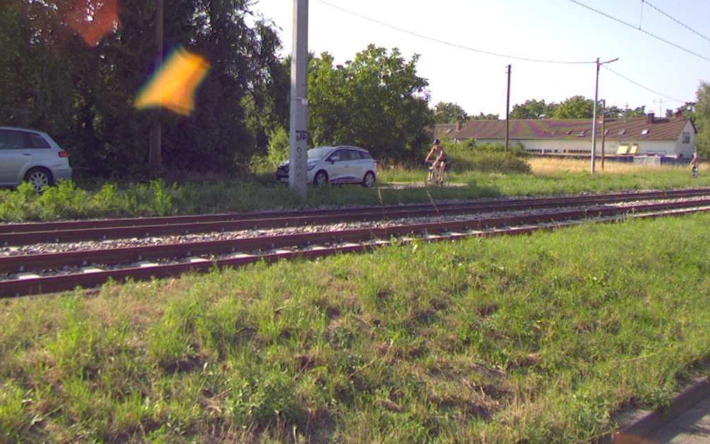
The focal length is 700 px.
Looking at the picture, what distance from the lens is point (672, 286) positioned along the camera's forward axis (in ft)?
24.0

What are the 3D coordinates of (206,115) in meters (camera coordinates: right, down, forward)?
(-4.85, -3.29, 22.02)

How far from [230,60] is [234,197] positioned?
1052 centimetres

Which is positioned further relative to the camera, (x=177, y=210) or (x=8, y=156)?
(x=8, y=156)

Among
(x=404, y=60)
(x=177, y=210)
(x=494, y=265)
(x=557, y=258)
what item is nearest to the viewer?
(x=494, y=265)

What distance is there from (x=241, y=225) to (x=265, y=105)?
15826mm

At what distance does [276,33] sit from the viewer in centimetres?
2421

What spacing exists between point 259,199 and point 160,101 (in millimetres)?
8437

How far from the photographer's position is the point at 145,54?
2020 cm

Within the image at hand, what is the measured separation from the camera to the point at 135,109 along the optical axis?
65.9ft

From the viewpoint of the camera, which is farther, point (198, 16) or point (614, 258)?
point (198, 16)

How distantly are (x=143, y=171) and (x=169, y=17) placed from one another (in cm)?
480

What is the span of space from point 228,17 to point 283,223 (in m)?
12.8

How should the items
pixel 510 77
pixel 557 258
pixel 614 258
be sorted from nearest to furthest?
pixel 557 258 → pixel 614 258 → pixel 510 77

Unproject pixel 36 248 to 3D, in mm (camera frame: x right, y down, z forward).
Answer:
(-3470, 301, 7252)

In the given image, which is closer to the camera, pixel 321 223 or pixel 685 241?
pixel 685 241

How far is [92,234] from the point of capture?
8529 millimetres

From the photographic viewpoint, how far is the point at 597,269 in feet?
23.0

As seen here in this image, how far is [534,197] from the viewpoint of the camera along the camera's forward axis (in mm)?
20845

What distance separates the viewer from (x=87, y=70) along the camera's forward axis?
1950 centimetres

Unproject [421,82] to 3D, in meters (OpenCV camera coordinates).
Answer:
(4.40, -9.07, 47.29)

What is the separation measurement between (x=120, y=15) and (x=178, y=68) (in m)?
2.32

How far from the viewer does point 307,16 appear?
590 inches
